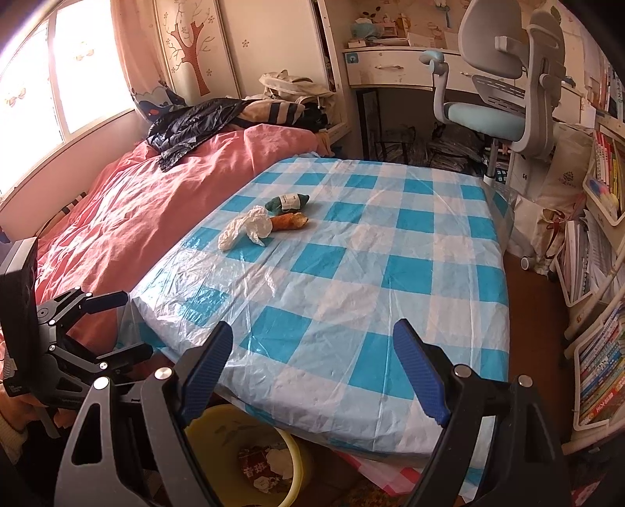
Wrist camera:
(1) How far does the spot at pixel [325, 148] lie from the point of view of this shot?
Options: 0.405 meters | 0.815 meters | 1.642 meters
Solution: 0.815 meters
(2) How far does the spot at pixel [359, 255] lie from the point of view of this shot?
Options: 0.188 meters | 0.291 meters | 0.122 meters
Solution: 0.291 meters
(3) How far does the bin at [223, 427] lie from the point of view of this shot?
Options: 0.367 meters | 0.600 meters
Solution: 0.367 meters
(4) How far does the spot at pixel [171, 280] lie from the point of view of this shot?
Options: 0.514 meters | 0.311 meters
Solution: 0.311 meters
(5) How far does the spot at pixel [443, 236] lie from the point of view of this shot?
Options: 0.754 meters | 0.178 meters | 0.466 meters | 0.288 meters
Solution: 0.288 meters
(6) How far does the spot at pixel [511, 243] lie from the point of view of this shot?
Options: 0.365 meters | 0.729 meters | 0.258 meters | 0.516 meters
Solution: 0.729 meters
